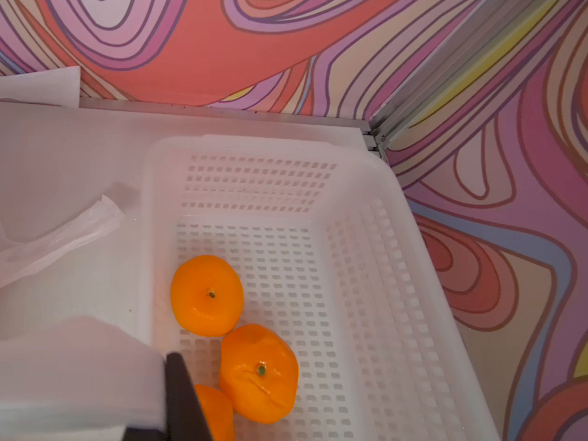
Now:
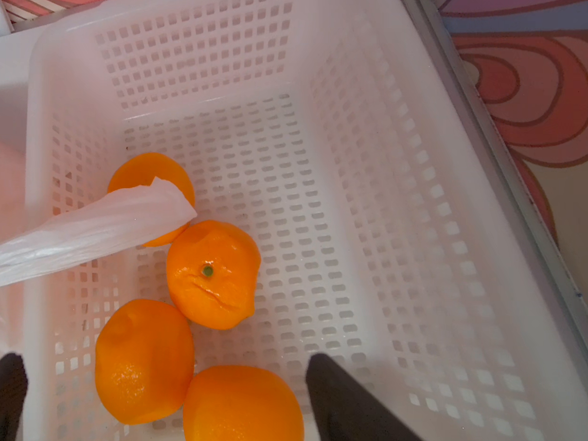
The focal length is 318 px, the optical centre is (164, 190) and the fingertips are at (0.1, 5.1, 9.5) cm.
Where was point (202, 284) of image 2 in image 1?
[257, 381]
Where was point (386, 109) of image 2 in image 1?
[392, 272]
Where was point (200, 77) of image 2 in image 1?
[249, 200]
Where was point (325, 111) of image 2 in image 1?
[338, 253]
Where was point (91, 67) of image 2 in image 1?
[178, 175]
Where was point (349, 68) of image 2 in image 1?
[365, 232]
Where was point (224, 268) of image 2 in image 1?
[274, 370]
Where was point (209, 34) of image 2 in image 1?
[269, 176]
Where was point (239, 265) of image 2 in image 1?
[286, 369]
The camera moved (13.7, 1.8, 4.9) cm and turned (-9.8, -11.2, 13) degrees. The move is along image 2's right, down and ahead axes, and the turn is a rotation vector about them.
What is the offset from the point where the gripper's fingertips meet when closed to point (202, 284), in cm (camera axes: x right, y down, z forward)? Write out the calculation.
In image 1: (257, 381)
Lens distortion: small
With the camera's turn undone = (257, 381) rotated by (9.8, 11.2, -13) degrees = (355, 295)
Disparity in x = 355 - 202 = 153 px
Pixels from centre = 355 - 164 = 191 px
Depth = (focal length * move right - pixels from centre * move ahead) / disparity = (318 * 13.7 - 191 * 4.9) / 153 = (4356.6 - 935.9) / 153 = 3420.7 / 153 = 22.4 cm
Right of the camera ≈ 2.7 cm
Down from the camera ≈ 6.2 cm
From the fingertips = (right, down, depth) - fingertips = (2.7, 6.2, 22.4) - (0.1, 5.1, 9.5) = (2.6, 1.1, 12.9) cm
Is that point where the fingertips would close? no
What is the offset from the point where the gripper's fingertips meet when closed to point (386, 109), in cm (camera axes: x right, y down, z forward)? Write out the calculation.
In image 1: (392, 272)
Lens distortion: small
With the camera's turn undone = (392, 272) rotated by (9.8, 11.2, -13) degrees = (507, 157)
Disparity in x = 507 - 386 = 121 px
Pixels from centre = 507 - 164 = 343 px
Depth = (focal length * move right - pixels from centre * move ahead) / disparity = (318 * 13.7 - 343 * 4.9) / 121 = (4356.6 - 1680.7) / 121 = 2675.9 / 121 = 22.1 cm
Right of the camera ≈ 15.5 cm
Down from the camera ≈ -5.2 cm
From the fingertips = (right, down, depth) - fingertips = (15.5, -5.2, 22.1) - (0.1, 5.1, 9.5) = (15.4, -10.3, 12.6) cm
Is that point where the fingertips would close? no
